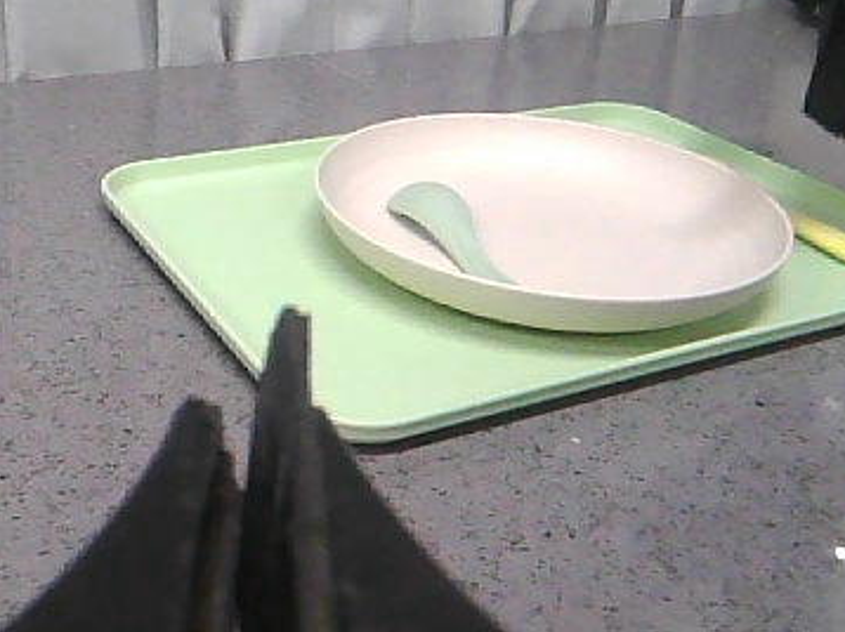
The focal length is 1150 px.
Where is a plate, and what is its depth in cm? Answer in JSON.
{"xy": [621, 229], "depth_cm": 58.7}
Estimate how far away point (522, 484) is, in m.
0.402
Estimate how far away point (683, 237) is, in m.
0.580
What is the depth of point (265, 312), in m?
0.498
